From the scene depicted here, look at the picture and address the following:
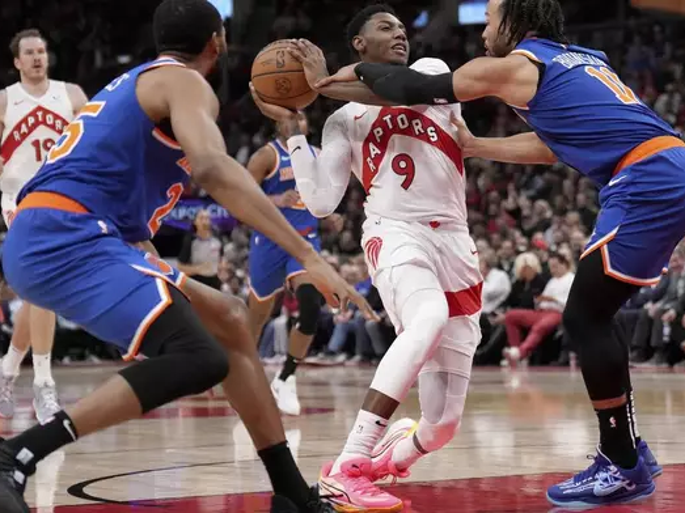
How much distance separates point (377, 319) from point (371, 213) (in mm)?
1613

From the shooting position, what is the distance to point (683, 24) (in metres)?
24.6

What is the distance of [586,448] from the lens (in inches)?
262

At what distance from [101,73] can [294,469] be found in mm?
26650

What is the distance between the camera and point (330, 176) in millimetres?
5509

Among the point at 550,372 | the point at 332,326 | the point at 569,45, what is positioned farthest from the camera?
the point at 332,326

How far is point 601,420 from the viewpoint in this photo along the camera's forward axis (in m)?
4.99

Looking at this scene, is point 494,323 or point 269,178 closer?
point 269,178

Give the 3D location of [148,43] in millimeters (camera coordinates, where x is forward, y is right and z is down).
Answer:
(30819, -4543, -4989)

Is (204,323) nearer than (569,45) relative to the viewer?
Yes

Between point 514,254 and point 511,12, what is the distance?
12.3 m

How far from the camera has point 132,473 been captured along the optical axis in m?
5.78

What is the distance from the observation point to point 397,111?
546 cm

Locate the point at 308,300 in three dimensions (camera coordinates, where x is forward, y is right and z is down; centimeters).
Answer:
(968, -25, 32)

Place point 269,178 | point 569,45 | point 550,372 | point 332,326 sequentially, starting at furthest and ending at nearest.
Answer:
point 332,326
point 550,372
point 269,178
point 569,45

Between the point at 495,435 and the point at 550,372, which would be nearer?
the point at 495,435

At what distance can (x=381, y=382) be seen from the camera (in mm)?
4912

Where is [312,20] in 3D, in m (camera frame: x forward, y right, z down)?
(30.34, -0.70, -5.47)

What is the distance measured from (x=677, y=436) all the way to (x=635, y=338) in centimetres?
856

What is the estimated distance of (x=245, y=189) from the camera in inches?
153

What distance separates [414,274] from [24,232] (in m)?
1.66

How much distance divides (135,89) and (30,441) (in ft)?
3.74

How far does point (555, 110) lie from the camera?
4950mm
